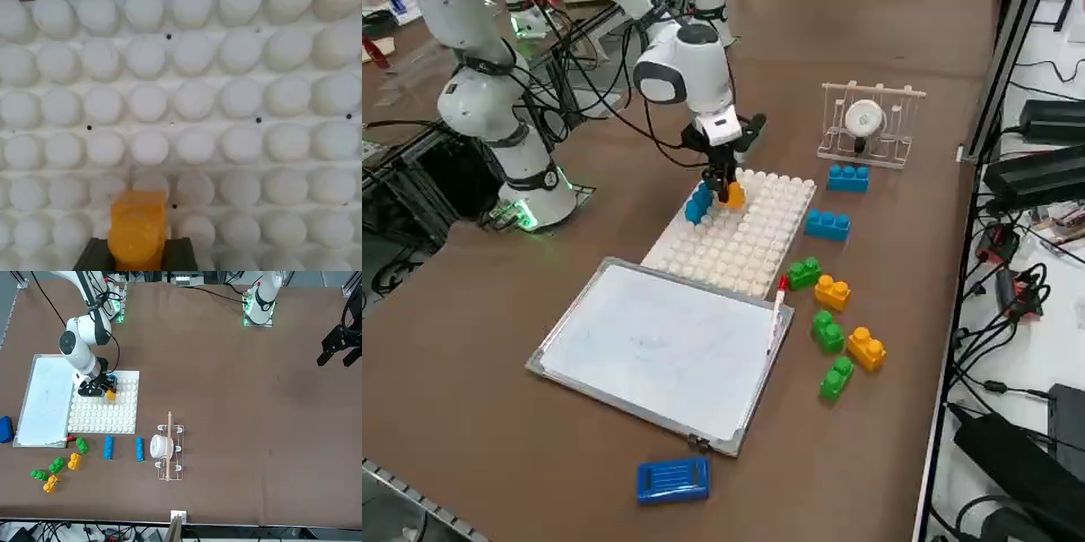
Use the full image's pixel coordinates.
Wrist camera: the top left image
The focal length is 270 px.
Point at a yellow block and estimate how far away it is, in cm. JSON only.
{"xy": [136, 250], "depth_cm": 12.0}
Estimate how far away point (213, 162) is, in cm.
19.7
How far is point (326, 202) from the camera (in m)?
0.185
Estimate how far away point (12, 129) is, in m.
0.204
